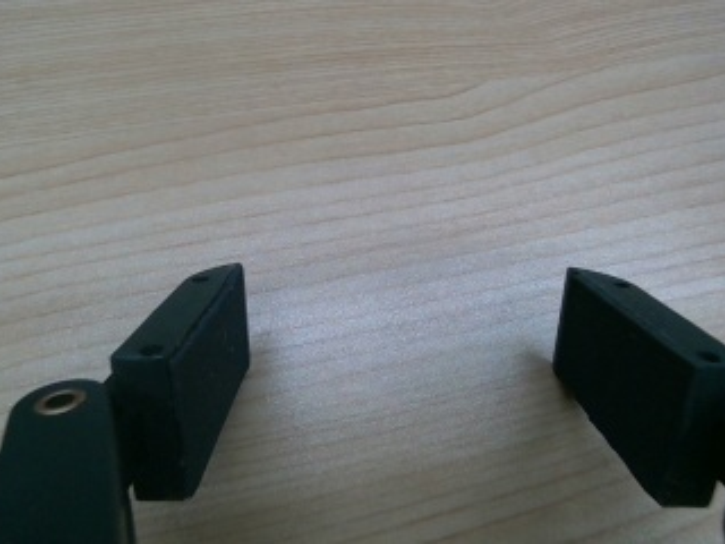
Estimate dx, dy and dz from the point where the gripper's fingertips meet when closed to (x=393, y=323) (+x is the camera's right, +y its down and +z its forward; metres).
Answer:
(-0.001, 0.004, 0.002)

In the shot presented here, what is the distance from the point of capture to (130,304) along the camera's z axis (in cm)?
11.6

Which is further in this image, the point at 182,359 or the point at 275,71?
the point at 275,71

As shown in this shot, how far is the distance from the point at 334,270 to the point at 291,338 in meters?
0.02

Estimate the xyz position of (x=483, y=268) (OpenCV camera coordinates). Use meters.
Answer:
(0.030, -0.001, 0.123)

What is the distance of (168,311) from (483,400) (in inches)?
2.69

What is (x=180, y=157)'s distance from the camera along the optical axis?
137 millimetres

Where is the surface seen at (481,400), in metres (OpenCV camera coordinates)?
(0.026, 0.028, 0.107)

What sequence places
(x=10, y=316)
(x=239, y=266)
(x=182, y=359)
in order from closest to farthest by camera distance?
(x=182, y=359)
(x=239, y=266)
(x=10, y=316)

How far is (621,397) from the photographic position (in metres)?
0.08

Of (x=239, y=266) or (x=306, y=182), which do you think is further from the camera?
(x=306, y=182)

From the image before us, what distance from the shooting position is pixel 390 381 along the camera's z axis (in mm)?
109

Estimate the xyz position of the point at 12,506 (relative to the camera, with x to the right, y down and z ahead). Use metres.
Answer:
(-0.034, 0.023, 0.047)

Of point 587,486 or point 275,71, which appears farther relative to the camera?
point 275,71

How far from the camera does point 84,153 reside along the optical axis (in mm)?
138

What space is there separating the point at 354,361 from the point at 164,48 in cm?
12.2

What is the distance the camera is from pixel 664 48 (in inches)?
6.40

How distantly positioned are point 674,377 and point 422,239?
0.07 meters

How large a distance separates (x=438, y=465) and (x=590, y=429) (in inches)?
1.33

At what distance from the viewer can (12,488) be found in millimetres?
49

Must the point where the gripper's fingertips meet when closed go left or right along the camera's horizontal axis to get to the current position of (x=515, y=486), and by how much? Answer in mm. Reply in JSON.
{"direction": "right", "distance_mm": 23}

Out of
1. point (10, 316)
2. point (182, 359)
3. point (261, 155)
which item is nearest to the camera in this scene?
point (182, 359)

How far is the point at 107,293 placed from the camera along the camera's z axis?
0.386 ft

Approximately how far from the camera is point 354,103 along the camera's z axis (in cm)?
14.9

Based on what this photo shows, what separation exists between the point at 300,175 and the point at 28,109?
0.285 feet

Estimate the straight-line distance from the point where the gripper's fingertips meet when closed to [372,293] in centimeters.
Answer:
0.8

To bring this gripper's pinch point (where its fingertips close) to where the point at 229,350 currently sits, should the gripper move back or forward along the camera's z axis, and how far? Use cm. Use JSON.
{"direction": "back", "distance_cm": 3.1}
